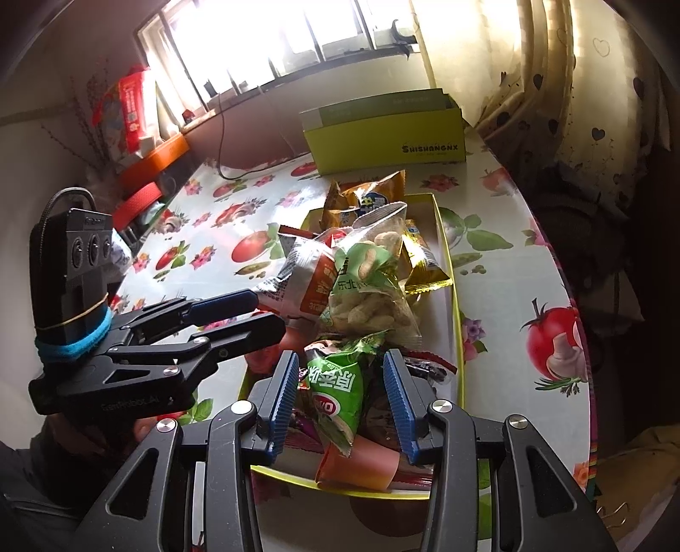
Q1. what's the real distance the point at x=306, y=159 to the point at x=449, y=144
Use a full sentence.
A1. Between the point at x=306, y=159 and the point at x=449, y=144, the distance is 0.343m.

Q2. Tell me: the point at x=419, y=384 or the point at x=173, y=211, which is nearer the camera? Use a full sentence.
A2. The point at x=419, y=384 and the point at x=173, y=211 differ in depth, and the closer of them is the point at x=419, y=384.

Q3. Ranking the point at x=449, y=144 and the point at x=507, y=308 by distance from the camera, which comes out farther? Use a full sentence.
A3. Between the point at x=449, y=144 and the point at x=507, y=308, the more distant from the lens is the point at x=449, y=144.

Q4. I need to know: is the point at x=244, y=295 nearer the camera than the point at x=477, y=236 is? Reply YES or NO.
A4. YES

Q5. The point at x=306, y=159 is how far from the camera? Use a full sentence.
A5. From the lens, the point at x=306, y=159 is about 0.566m away.

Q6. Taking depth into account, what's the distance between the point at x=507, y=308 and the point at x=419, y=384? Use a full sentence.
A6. distance from the point at x=507, y=308 to the point at x=419, y=384 is roughly 0.152m

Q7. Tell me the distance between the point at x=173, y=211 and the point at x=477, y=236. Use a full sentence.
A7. The 3D distance between the point at x=173, y=211 and the point at x=477, y=236 comes to 0.673m.

